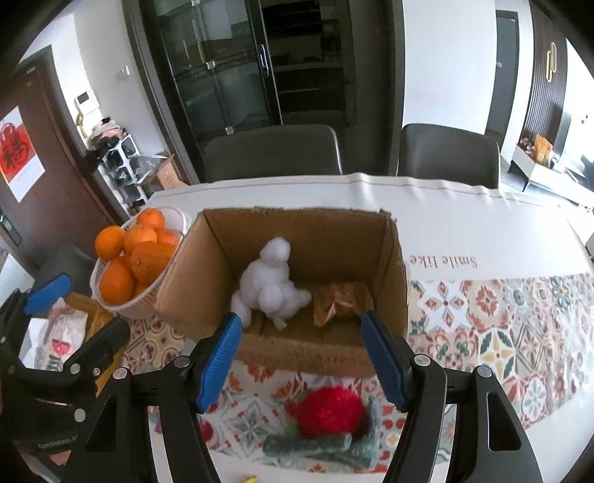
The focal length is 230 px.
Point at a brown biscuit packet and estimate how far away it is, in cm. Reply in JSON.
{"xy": [345, 299], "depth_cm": 28.8}
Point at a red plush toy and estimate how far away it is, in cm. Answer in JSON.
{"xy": [326, 411], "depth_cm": 19.1}
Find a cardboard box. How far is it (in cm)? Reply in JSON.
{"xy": [335, 245], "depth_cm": 27.6}
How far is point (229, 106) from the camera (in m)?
1.198
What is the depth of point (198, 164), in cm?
156.8
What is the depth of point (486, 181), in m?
0.504
